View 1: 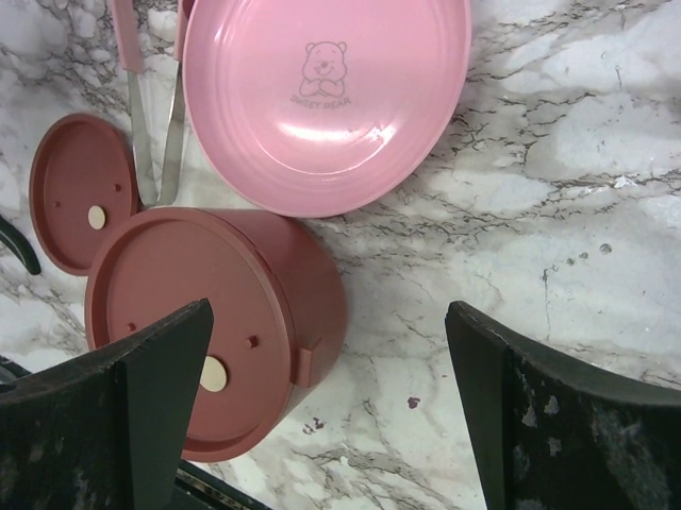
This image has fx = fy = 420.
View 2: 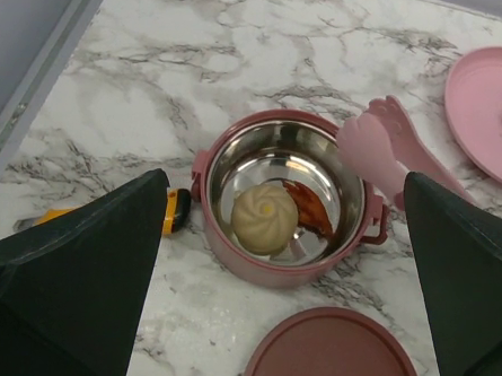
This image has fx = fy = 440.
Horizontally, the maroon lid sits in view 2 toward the right.
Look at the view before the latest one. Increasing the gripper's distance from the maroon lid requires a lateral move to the right.
